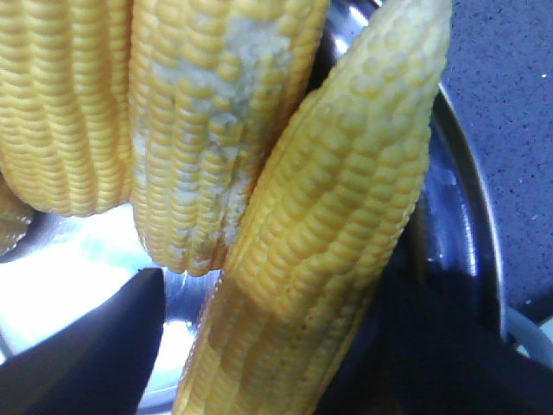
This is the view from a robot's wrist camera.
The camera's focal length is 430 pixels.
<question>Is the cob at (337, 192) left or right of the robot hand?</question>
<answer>Right</answer>
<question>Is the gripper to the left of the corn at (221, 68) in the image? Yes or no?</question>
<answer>No</answer>
